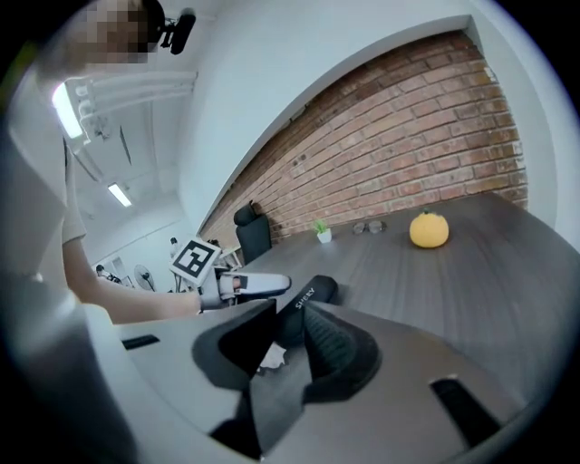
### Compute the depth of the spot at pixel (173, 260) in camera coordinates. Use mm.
167

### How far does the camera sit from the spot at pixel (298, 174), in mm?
809

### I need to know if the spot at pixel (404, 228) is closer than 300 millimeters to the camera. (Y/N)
N.

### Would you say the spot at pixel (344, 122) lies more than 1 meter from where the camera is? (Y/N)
N.

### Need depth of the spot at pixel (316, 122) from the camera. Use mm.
594

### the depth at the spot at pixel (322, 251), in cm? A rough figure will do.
53

